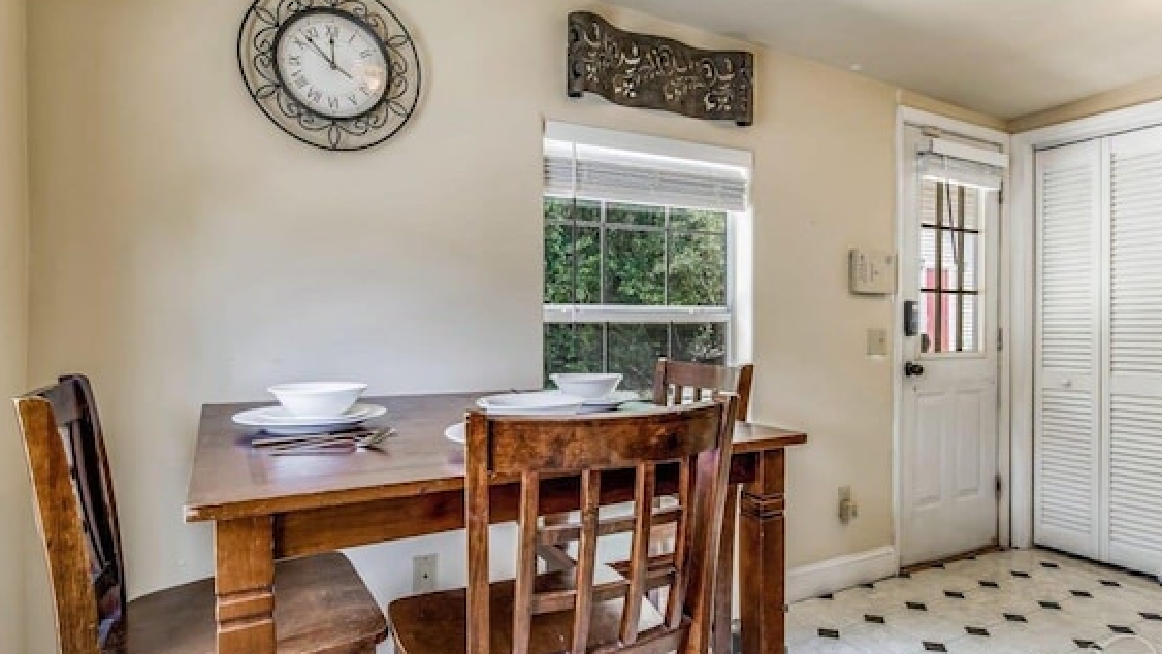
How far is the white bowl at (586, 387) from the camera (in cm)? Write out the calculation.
Opposite edges: (549, 378), (623, 378)
True size ≈ 17.7 cm
Apparent size = 623 - 549 = 74 px
Focal length ≈ 680 px
Distance from the camera = focal length × true size / apparent size = 680 × 17.7 / 74 = 162.6 cm
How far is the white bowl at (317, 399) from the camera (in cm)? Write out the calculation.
Opposite edges: (268, 388), (367, 388)
True size ≈ 20.6 cm
Apparent size = 367 - 268 = 99 px
Distance from the camera = focal length × true size / apparent size = 680 × 20.6 / 99 = 141.5 cm
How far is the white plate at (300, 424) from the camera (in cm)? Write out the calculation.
Opposite edges: (231, 417), (384, 415)
True size ≈ 31.2 cm
Apparent size = √((384 - 231)² + (417 - 415)²) = 153 px
Distance from the camera = focal length × true size / apparent size = 680 × 31.2 / 153 = 138.7 cm
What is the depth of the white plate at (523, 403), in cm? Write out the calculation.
Opposite edges: (475, 403), (581, 402)
True size ≈ 24.3 cm
Apparent size = √((581 - 475)² + (403 - 402)²) = 106 px
Distance from the camera = focal length × true size / apparent size = 680 × 24.3 / 106 = 155.9 cm
